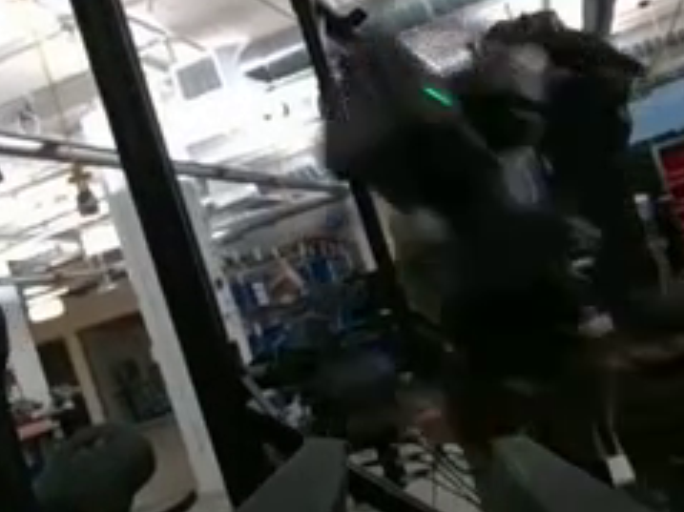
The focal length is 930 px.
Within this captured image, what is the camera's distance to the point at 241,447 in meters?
0.79

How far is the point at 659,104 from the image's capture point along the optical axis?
5402 millimetres

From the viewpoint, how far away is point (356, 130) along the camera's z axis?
43.5 centimetres

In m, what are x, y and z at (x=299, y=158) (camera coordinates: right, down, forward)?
(-0.243, -0.549, 5.339)

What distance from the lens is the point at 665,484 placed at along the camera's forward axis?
0.73 metres

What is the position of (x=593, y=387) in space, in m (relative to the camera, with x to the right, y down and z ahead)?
(0.114, 0.059, 0.416)

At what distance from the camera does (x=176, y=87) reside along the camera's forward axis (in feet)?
17.08

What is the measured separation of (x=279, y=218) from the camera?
531.5 centimetres

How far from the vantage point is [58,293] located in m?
5.44

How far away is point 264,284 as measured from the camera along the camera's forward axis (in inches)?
208.69

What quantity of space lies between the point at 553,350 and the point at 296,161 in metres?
4.97

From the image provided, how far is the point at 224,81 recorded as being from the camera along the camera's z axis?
206.23 inches

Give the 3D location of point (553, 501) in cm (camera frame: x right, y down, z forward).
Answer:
(2.0, 2.3, 8.5)
